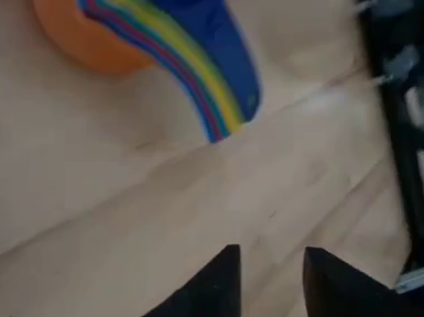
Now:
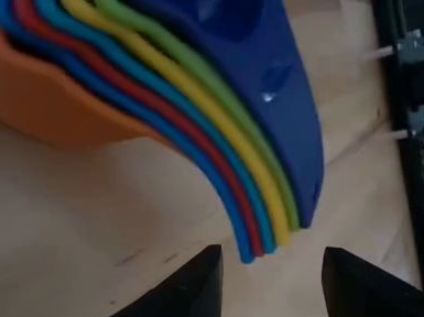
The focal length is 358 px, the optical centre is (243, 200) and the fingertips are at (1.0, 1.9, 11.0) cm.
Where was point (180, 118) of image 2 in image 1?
[165, 52]
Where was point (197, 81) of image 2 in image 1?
[169, 30]
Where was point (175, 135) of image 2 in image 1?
[164, 62]
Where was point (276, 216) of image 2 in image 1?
[225, 112]
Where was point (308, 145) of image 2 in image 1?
[241, 65]
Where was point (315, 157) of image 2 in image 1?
[247, 74]
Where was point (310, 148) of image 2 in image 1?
[242, 67]
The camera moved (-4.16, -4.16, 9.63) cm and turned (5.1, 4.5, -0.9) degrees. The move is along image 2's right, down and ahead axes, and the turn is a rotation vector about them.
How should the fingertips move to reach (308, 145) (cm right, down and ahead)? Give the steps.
Same point in image 1: (241, 65)
Lens distortion: small
Without the rotation = (241, 65) rotated by (-5.1, -4.5, 0.9) degrees = (215, 100)
Disparity in x = 215 - 308 = -93 px
Pixels from centre = 215 - 243 = -28 px
Depth = (focal length × move right - pixels from centre × move ahead) / disparity = (358 × (-4.16) - (-28) × 9.63) / (-93) = (-1489.28 - (-269.64)) / (-93) = -1219.64 / (-93) = 13.1 cm
Right of the camera = (x - centre x) × depth / focal length = (308 - 243) × 13.1 / 358 = 2.4 cm
Down from the camera = (y - centre y) × depth / focal length = (145 - 200) × 13.1 / 358 = -2.0 cm
From the fingertips = (right, down, depth) - fingertips = (2.4, -2.0, 13.1) - (1.0, 1.9, 11.0) = (1.4, -3.9, 2.1) cm
Between the fingers? no
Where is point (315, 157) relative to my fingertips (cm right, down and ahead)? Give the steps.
Same point in image 1: (247, 74)
Lens distortion: small
Without the rotation = (247, 74) rotated by (-5.1, -4.5, 0.9) degrees = (221, 108)
Disparity in x = 221 - 315 = -94 px
Pixels from centre = 221 - 243 = -22 px
Depth = (focal length × move right - pixels from centre × move ahead) / disparity = (358 × (-4.16) - (-22) × 9.63) / (-94) = (-1489.28 - (-211.86)) / (-94) = -1277.42 / (-94) = 13.6 cm
Right of the camera = (x - centre x) × depth / focal length = (315 - 243) × 13.6 / 358 = 2.7 cm
Down from the camera = (y - centre y) × depth / focal length = (157 - 200) × 13.6 / 358 = -1.6 cm
From the fingertips = (right, down, depth) - fingertips = (2.7, -1.6, 13.6) - (1.0, 1.9, 11.0) = (1.7, -3.5, 2.6) cm
Between the fingers? no
